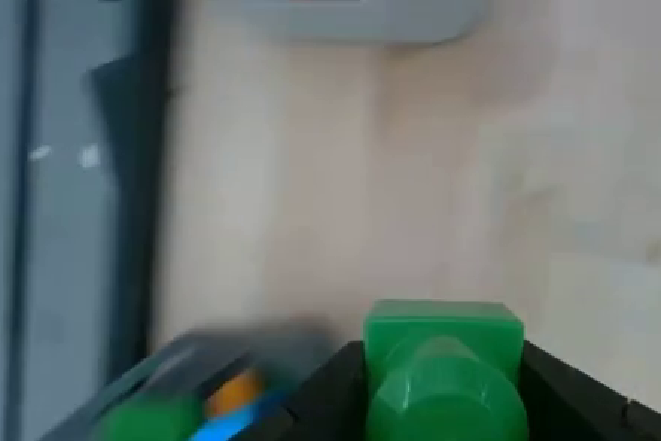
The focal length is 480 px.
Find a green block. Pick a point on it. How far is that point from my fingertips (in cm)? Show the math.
Where the fingertips would meet: pixel (432, 357), depth ≈ 11.0 cm
Green block: pixel (445, 401), depth ≈ 7.7 cm
Forward = object depth − fingertip depth = 7.7 − 11.0 = -3.3 cm
Right of the fingertips ≈ -0.1 cm
Down from the fingertips ≈ 0.2 cm
Distance = √(forward² + right² + down²) = √((-3.3)² + (-0.1)² + 0.2²) = 3.3 cm
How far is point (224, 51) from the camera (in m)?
0.252
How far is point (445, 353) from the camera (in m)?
0.084
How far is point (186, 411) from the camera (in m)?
0.192
